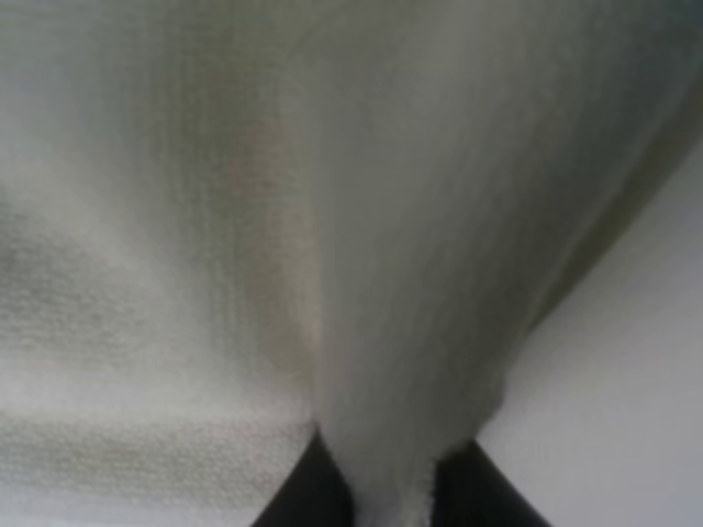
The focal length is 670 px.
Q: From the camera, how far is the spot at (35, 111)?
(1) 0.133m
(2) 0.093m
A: 2
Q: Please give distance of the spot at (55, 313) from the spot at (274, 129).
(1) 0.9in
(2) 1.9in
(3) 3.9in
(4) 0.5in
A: 2
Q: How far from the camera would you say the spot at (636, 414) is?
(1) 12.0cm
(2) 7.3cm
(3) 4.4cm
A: 1
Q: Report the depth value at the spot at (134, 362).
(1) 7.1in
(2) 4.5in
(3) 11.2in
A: 2
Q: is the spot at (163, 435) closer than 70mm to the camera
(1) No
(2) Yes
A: 1
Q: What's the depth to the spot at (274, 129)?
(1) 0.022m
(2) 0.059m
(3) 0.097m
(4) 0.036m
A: 3
